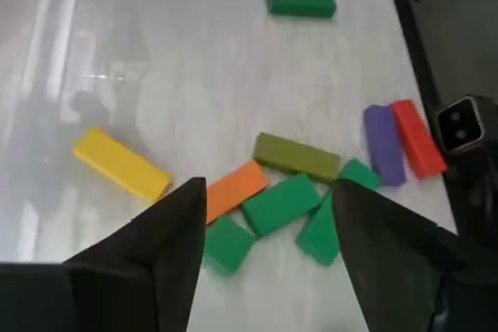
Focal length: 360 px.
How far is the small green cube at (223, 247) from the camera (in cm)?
25.0
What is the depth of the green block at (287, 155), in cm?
30.6
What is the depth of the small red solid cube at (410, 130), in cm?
32.9
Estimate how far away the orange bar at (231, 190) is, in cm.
27.9
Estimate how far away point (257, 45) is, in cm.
36.5
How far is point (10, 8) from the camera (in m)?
0.327
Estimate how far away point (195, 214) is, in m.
0.087
